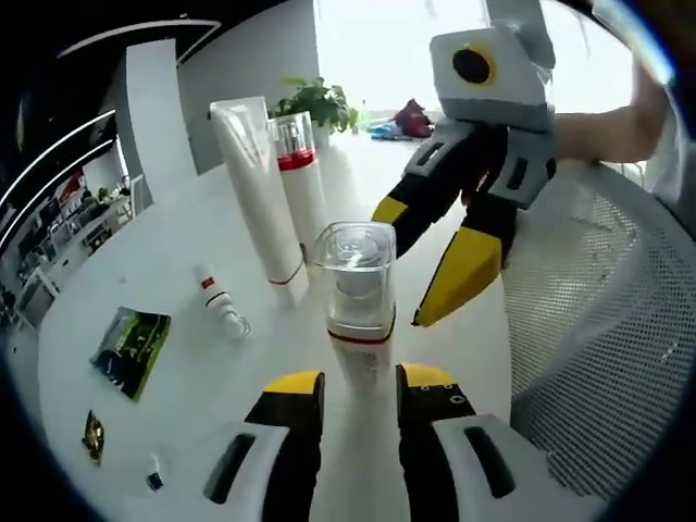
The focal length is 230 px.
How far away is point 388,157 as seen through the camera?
661mm

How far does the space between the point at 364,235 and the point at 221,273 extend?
263mm

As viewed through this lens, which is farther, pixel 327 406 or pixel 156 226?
pixel 156 226

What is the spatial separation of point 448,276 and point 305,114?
18.1 centimetres

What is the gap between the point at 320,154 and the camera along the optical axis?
2.582ft

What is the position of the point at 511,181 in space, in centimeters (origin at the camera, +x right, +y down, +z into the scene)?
(7.8, -3.9, 8.9)

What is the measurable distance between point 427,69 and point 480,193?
8.042ft

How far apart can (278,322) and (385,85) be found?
8.052ft

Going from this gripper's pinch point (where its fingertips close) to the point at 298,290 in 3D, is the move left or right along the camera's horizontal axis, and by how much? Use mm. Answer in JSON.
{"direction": "left", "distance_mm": 50}

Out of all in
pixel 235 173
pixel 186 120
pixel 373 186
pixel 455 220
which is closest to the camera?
pixel 235 173

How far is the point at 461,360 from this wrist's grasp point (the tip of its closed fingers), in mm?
98

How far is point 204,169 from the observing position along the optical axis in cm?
274.4

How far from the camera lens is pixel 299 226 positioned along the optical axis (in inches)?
8.42

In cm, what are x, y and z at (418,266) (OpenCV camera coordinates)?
(7.2, 0.7, 24.7)

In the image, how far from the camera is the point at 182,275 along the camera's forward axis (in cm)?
27.5

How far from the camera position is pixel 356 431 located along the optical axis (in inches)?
4.86

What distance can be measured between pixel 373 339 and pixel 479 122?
14.7 centimetres

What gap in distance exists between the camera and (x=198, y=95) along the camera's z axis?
206.0 cm

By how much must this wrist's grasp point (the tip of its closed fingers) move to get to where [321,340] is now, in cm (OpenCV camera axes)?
(-2.4, 1.7, 6.1)

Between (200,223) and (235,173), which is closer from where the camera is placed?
(235,173)

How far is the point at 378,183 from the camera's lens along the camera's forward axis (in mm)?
467

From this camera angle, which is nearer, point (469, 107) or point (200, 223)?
point (469, 107)

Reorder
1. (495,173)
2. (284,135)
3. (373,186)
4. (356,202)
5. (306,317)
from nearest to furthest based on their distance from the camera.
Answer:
(495,173), (284,135), (306,317), (356,202), (373,186)

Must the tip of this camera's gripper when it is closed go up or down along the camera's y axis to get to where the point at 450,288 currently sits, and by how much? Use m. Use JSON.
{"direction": "up", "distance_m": 0.039}

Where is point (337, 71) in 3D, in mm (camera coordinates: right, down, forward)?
(-157, -1972, 1793)

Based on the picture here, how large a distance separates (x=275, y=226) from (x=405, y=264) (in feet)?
0.48

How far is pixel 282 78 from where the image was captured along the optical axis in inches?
74.94
